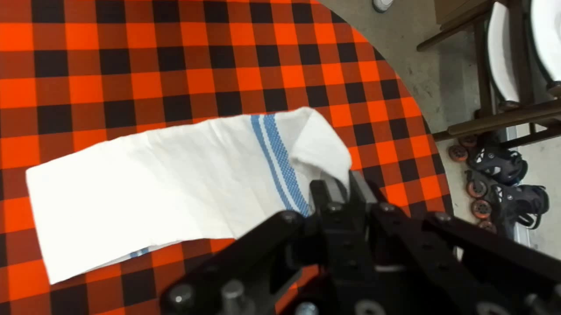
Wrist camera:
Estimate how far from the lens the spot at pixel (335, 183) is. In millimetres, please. Approximately 155 millimetres
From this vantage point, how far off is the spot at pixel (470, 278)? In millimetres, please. Approximately 84 millimetres
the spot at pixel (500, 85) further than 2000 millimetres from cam No
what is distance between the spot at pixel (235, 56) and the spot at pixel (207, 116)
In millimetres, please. Approximately 116 millimetres
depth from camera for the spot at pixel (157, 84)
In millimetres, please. Approximately 487 millimetres
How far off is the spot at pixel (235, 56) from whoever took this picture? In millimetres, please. Approximately 534 millimetres
